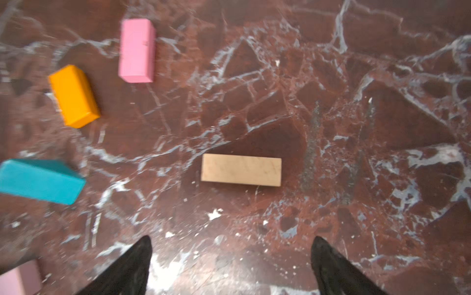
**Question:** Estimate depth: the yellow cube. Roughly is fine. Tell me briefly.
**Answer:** 18 centimeters from the camera.

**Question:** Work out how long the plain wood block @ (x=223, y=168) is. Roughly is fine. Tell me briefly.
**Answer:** It comes to about 8 centimeters.

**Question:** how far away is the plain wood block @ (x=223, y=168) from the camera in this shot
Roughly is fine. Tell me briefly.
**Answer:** Its depth is about 16 centimeters.

